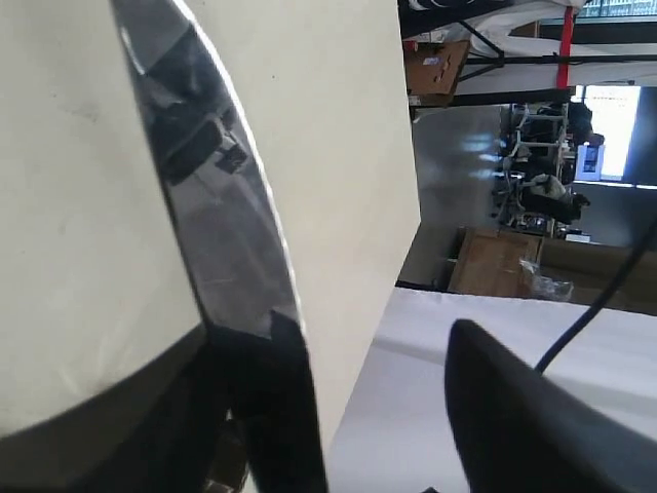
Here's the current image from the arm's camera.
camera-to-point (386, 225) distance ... 73.2 cm
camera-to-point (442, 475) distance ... 87.2 cm
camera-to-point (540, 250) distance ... 403.3 cm
